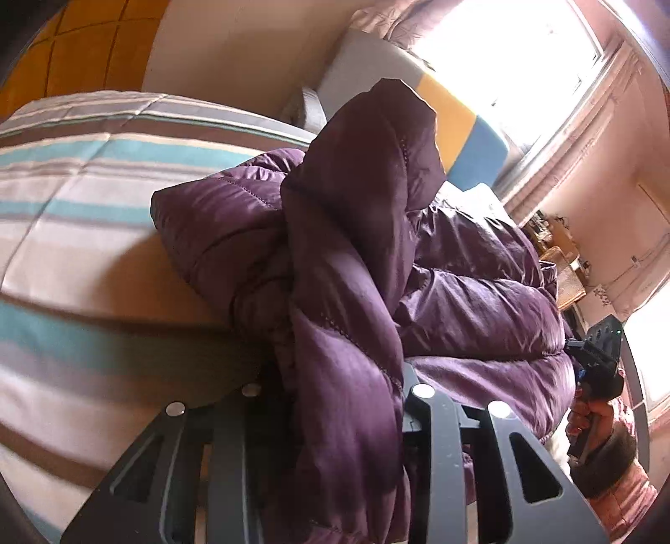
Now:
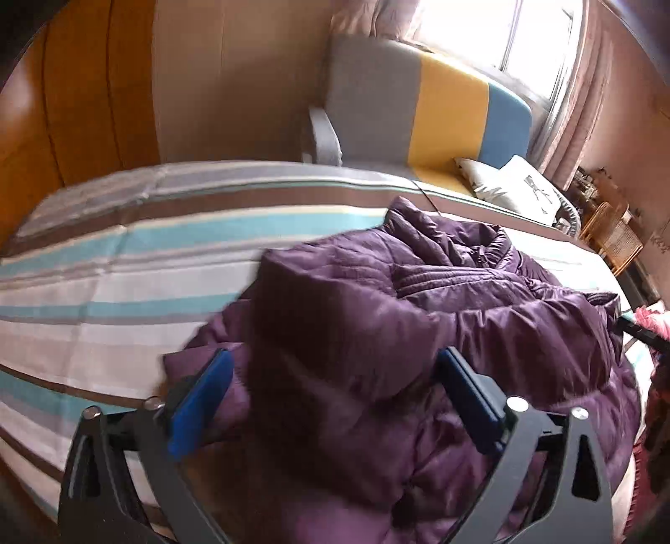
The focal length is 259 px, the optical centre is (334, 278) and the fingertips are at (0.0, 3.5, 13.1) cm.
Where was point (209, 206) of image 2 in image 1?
[203, 136]
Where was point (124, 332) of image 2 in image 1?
[87, 234]
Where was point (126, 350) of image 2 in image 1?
[85, 255]
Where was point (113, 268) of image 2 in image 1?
[88, 169]
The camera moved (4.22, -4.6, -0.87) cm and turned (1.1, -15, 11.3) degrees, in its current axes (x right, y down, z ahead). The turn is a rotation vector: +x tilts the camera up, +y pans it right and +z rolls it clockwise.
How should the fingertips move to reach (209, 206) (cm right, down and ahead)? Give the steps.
Match in image 1: (203, 136)
Lens distortion: too large to triangulate
Depth by eye ≈ 29.3 cm
Right of the camera ≈ -15.9 cm
Down from the camera ≈ -9.2 cm
Offset = (right, down, depth) − fingertips = (-15.9, -9.2, 29.3) − (0.0, 3.5, 13.1) = (-15.9, -12.7, 16.2) cm
If I closed now, would that point be between the fingertips? no
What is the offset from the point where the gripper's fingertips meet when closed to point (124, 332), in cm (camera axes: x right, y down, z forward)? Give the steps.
Match in image 1: (87, 234)
Lens distortion: too large to triangulate
Depth by eye ≈ 17.1 cm
Right of the camera ≈ -18.9 cm
Down from the camera ≈ 4.8 cm
Offset = (right, down, depth) − fingertips = (-18.9, 4.8, 17.1) − (0.0, 3.5, 13.1) = (-18.9, 1.3, 4.0) cm
If I closed now, would that point be between the fingertips? no
